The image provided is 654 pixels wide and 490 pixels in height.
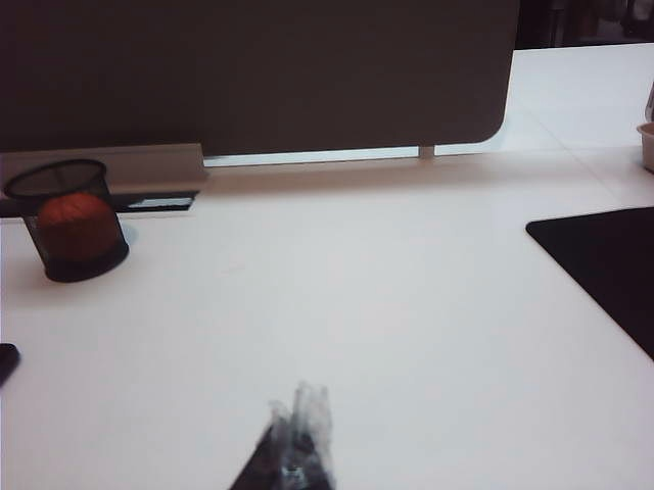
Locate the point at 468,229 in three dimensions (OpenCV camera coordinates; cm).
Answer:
(14.9, -1.6, 51.2)

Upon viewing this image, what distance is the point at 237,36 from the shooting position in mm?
587

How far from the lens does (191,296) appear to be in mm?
439

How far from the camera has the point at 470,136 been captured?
659 mm

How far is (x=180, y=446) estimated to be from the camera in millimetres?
303

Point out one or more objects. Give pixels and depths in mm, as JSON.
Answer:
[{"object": "black mat", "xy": [608, 264], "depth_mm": 439}, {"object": "phone", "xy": [4, 360], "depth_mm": 363}]

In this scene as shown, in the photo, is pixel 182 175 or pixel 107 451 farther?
pixel 182 175

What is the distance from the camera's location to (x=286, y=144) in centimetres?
67.0

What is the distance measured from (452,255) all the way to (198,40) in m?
0.414

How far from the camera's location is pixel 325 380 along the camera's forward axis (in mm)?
342

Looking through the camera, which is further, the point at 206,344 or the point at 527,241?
the point at 527,241

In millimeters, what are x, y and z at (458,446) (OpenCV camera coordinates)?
(78, 127, 291)

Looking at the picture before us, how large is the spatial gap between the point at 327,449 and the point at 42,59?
615mm

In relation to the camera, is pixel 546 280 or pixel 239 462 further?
pixel 546 280

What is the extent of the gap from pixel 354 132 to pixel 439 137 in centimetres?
12.2

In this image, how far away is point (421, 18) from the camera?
1.871ft

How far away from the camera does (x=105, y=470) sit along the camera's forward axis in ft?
0.956

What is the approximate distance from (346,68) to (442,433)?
1.536 feet
